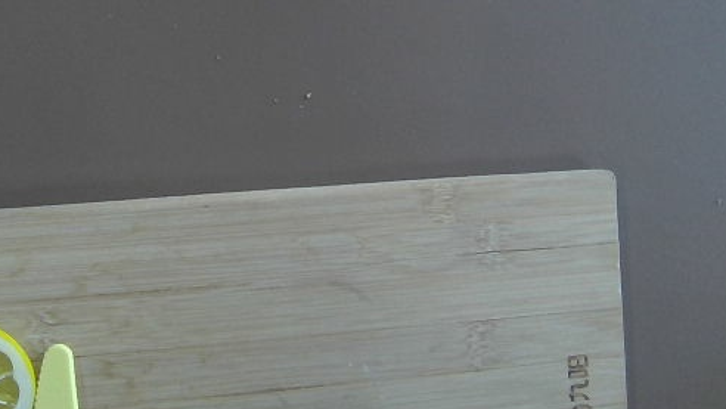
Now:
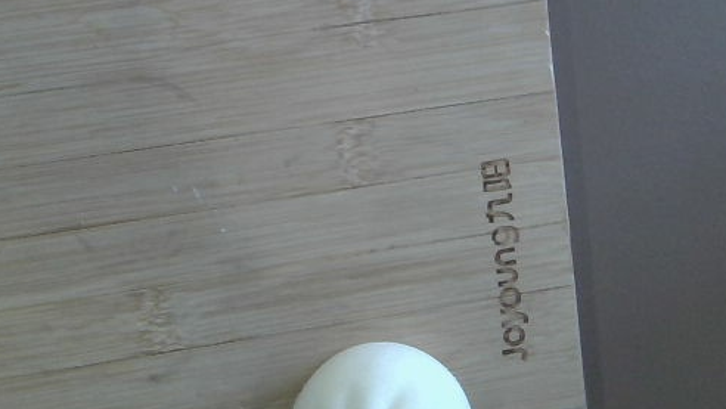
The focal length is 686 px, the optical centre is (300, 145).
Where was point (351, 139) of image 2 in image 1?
[478, 335]
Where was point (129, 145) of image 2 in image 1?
[321, 331]
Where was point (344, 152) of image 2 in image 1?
[472, 344]
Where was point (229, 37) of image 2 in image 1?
[398, 257]
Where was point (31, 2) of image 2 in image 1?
[265, 225]
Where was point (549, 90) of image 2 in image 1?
[618, 307]
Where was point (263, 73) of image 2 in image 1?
[419, 283]
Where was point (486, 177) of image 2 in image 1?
[570, 368]
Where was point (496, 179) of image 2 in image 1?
[578, 369]
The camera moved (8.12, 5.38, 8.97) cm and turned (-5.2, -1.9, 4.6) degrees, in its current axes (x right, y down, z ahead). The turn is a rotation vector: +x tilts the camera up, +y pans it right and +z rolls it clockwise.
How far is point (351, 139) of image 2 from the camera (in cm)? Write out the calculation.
Match in image 1: (478, 335)
Lens distortion: small
Corrected for the turn = (478, 335) rotated by (5.2, 1.9, -4.6) degrees = (511, 255)
Disparity in x = 511 - 351 = 160 px
Pixels from centre = 511 - 300 = 211 px
Depth = (focal length * move right - pixels from centre * move ahead) / disparity = (686 * 8.12 - 211 * 8.97) / 160 = (5570.32 - 1892.67) / 160 = 3677.65 / 160 = 23.0 cm
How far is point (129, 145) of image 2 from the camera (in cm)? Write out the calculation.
Match in image 1: (321, 331)
Lens distortion: small
Corrected for the turn = (321, 331) rotated by (5.2, 1.9, -4.6) degrees = (355, 263)
Disparity in x = 355 - 129 = 226 px
Pixels from centre = 355 - 300 = 55 px
Depth = (focal length * move right - pixels from centre * move ahead) / disparity = (686 * 8.12 - 55 * 8.97) / 226 = (5570.32 - 493.35) / 226 = 5076.97 / 226 = 22.5 cm
